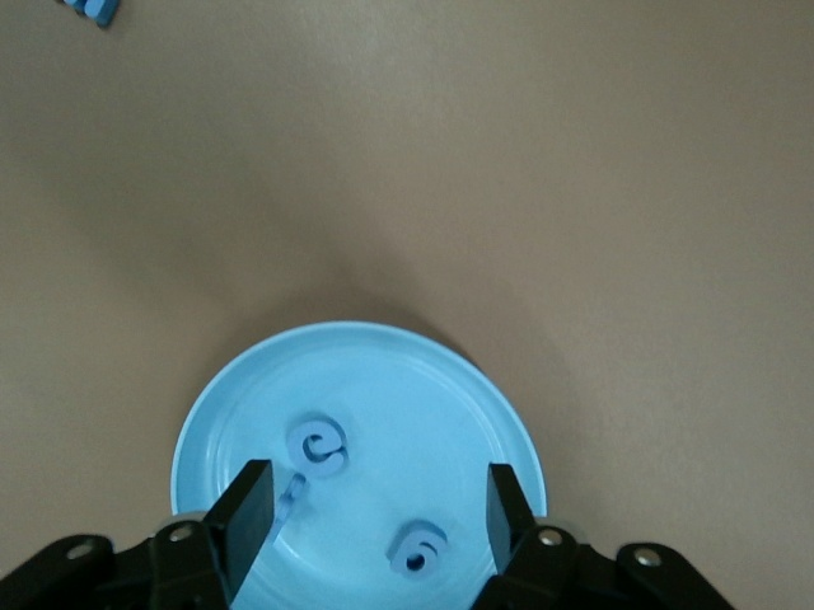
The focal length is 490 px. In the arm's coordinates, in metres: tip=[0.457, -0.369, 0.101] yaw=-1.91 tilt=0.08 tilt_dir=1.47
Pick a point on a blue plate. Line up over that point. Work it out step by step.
Blue plate: at (425, 422)
Spot straight below the gripper: (406, 405)
Error right in the image ≈ 0.010 m
Error up in the image ≈ -0.009 m
Image right, in the arm's axes = (cos(yaw), sin(yaw)) = (cos(-1.91), sin(-1.91)) = (-0.333, -0.943)
Image up, in the arm's axes = (-sin(yaw), cos(yaw)) = (0.943, -0.333)
Move = error right × image right + error up × image up = 0.010 × (-0.333, -0.943) + (-0.009) × (0.943, -0.333) = (-0.012, -0.006) m
New position = tip + move = (0.457, -0.369) + (-0.012, -0.006) = (0.445, -0.375) m
Distance to move = √((-0.012)² + (-0.006)²) = 0.013 m
Lined up before the move (within 0.02 m)? 0.013 < 0.02, so yes
